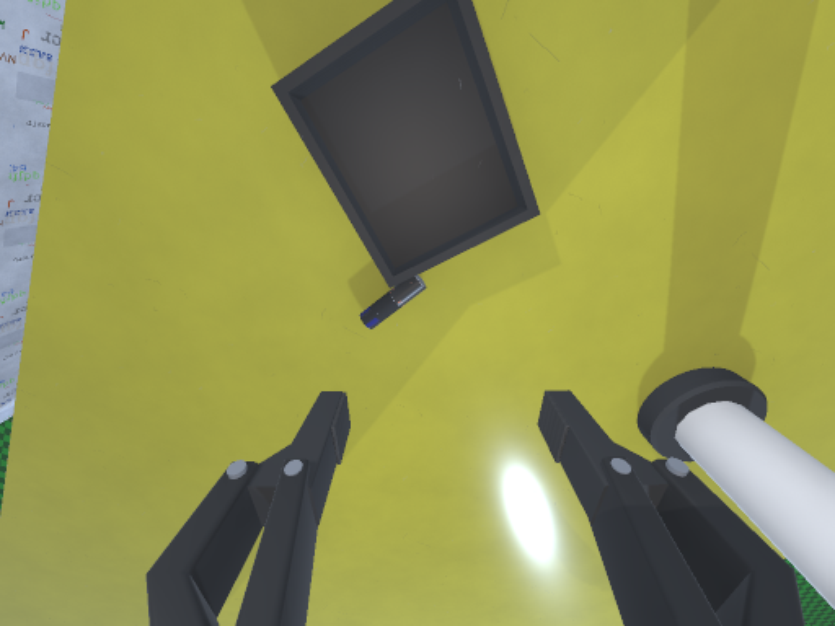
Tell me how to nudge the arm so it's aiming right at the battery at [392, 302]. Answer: left: 0.027 m; up: 0.003 m
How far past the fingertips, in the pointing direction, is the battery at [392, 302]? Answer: 0.098 m
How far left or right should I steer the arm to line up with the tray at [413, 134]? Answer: left: 0.013 m
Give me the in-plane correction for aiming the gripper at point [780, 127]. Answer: right: 0.199 m; up: 0.106 m
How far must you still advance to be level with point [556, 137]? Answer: 0.112 m
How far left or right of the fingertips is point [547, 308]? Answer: right: 0.086 m
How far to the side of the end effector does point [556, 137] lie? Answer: right: 0.071 m
